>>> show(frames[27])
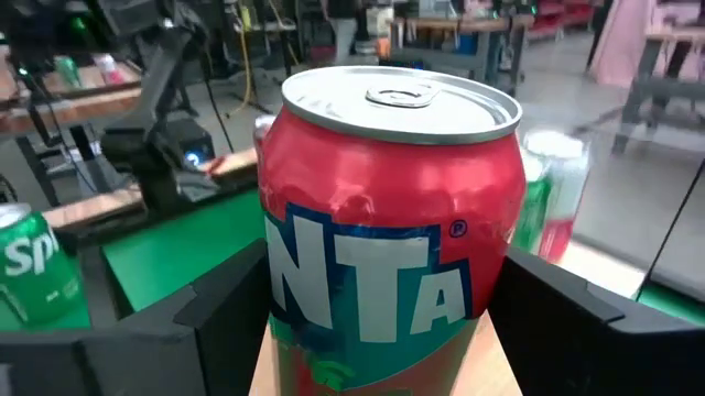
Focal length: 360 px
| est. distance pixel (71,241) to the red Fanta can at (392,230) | 57.9 centimetres |
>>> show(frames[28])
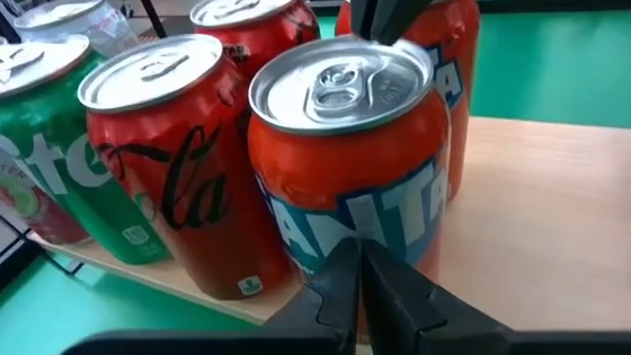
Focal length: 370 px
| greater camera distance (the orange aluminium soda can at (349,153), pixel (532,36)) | pixel (532,36) |
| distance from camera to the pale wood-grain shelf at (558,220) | 19.7 centimetres |
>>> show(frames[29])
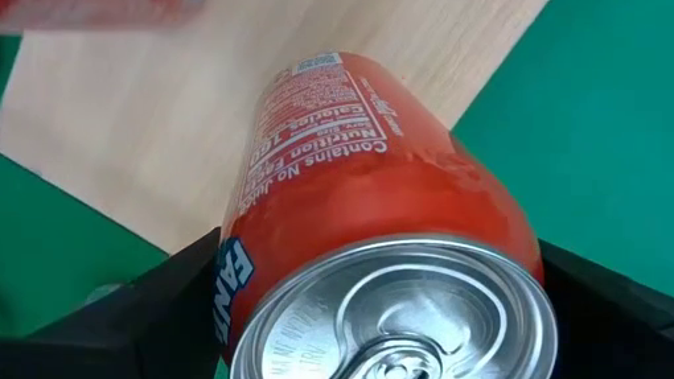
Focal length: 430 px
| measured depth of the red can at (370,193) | 6.7 centimetres |
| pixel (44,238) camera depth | 29.2 centimetres |
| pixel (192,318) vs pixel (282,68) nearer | pixel (192,318) |
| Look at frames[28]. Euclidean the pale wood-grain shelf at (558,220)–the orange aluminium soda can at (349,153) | 16.6 centimetres |
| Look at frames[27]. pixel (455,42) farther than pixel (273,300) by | 333.9 centimetres |
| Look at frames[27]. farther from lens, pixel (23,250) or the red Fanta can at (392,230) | pixel (23,250) |
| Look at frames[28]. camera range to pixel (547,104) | 34.5 centimetres |
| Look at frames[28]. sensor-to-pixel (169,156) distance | 12.7 centimetres |
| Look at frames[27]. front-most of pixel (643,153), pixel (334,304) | pixel (334,304) |
